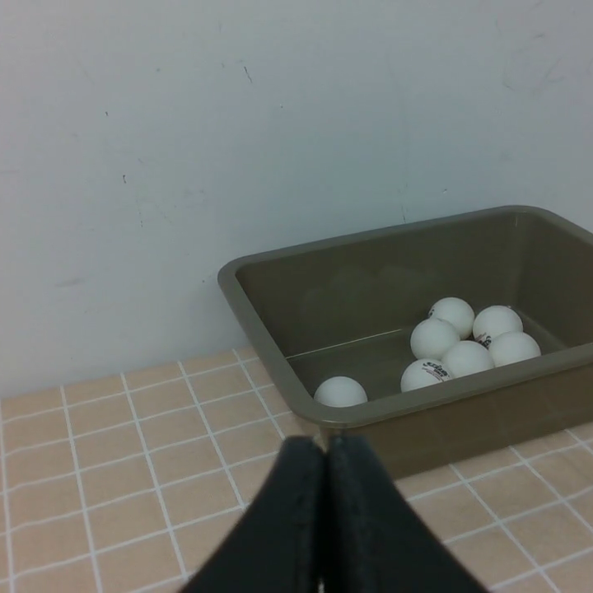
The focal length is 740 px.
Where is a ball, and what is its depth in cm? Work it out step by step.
Position in the image: (432, 338)
Opposite edges: (414, 354), (448, 323)
Apparent size = √((448 - 414)² + (354 - 323)²) = 46 px
True size ≈ 3.8 cm
Distance from the camera = focal length · true size / apparent size = 740 · 3.8 / 46 = 61.1 cm
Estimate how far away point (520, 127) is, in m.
0.65
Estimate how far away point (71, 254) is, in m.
0.57
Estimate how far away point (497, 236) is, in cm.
66.8
